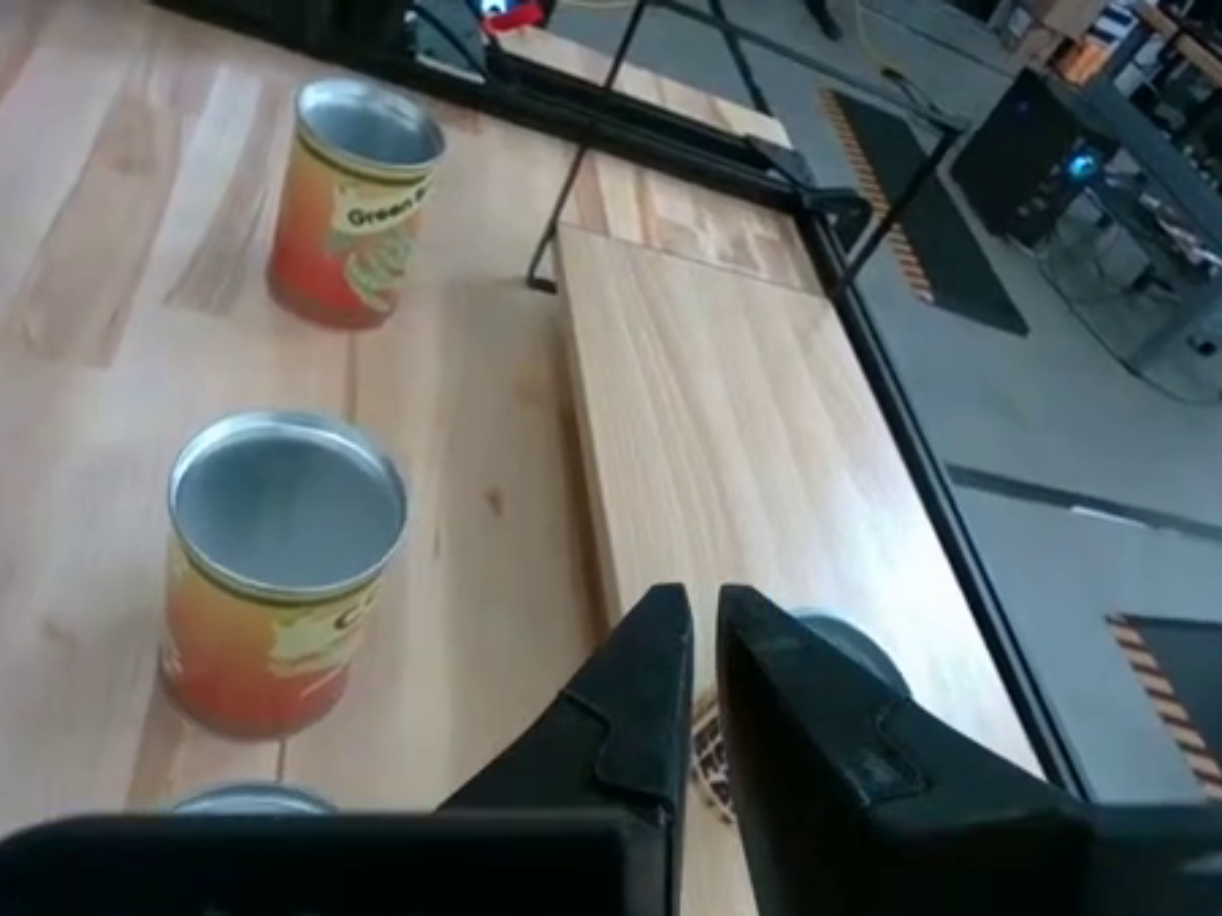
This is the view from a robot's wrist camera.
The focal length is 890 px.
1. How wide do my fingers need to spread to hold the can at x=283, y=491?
Approx. 58 mm.
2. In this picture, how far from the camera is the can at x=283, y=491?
Approx. 268 mm.
